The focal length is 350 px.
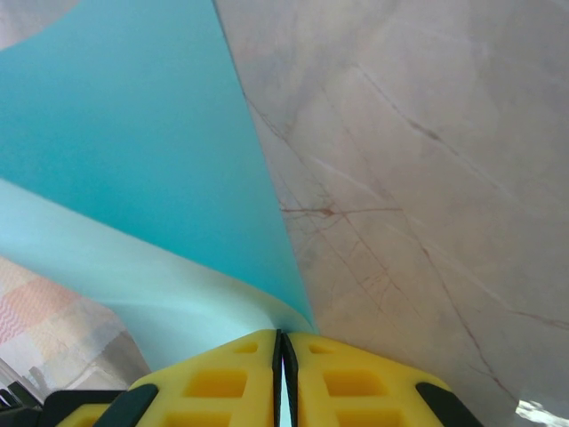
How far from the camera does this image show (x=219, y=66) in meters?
0.068

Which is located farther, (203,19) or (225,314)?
(225,314)

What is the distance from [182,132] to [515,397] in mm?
84

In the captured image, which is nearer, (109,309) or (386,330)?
(386,330)

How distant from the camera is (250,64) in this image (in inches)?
2.51

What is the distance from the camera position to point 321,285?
0.253 feet

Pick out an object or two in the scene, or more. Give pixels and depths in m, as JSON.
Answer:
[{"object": "paper", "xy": [133, 133], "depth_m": 0.089}, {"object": "table", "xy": [427, 178], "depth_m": 0.055}]

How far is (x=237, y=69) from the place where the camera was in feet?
0.216

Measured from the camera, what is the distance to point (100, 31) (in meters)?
0.081

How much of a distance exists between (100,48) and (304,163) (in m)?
0.059

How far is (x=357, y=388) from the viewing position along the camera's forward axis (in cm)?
7.1

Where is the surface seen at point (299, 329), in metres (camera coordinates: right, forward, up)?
(0.005, 0.087, -0.029)

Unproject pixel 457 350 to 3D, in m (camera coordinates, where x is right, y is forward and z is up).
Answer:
(0.033, 0.065, -0.025)

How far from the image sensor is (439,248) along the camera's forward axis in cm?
5.8

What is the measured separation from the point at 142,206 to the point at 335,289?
0.060 meters

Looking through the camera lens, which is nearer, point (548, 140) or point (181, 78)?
point (548, 140)

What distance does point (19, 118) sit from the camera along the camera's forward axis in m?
0.111

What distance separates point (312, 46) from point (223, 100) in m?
0.022
